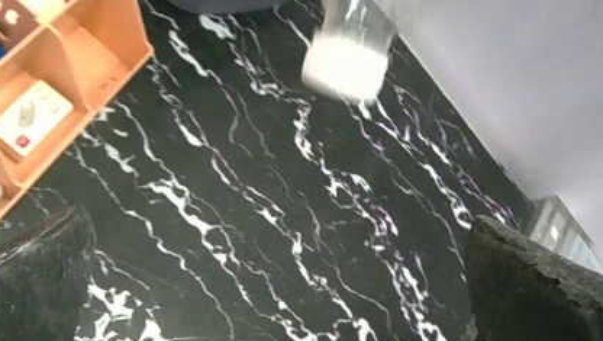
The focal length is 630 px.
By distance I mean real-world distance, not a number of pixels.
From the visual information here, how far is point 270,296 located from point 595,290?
0.47 m

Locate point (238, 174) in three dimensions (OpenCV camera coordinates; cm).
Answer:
(-5.8, 0.4, 56.9)

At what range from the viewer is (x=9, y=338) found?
4.15 inches

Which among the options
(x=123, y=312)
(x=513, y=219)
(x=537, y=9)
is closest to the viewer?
(x=123, y=312)

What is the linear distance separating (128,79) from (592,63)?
52.7 centimetres

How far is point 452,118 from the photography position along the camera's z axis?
79.5 centimetres

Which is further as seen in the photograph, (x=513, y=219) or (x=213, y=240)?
(x=513, y=219)

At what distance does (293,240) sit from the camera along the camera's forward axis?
0.58 metres

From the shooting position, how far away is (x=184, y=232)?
51.6 cm

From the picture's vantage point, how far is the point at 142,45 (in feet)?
1.66

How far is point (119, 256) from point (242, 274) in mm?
109

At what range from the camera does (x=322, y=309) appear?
0.57 metres

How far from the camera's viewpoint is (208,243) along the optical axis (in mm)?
525

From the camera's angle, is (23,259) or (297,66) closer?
(23,259)

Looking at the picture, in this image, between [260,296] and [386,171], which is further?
[386,171]

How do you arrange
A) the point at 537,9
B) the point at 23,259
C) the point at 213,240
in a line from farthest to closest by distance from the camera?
the point at 537,9
the point at 213,240
the point at 23,259

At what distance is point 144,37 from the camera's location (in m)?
0.50

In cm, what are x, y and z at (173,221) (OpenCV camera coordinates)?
(-10.5, 4.1, 51.3)

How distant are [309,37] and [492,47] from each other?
0.24 meters

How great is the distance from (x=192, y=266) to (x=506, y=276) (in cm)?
41.5

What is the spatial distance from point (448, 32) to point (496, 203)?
0.22m

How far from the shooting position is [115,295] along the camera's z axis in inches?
18.27

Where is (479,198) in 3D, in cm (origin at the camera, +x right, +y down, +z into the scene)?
(21.4, 3.3, 76.8)
